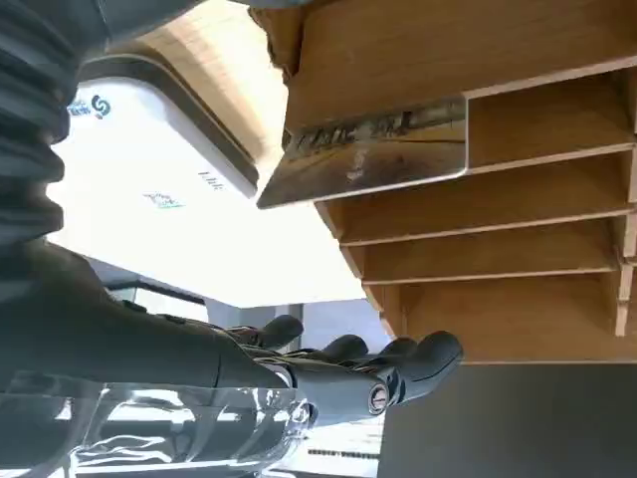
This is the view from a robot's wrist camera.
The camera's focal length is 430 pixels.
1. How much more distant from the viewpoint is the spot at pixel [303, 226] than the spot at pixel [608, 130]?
28.8 cm.
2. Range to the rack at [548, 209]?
14.1 cm.
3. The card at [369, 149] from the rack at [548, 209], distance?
7.1 cm.
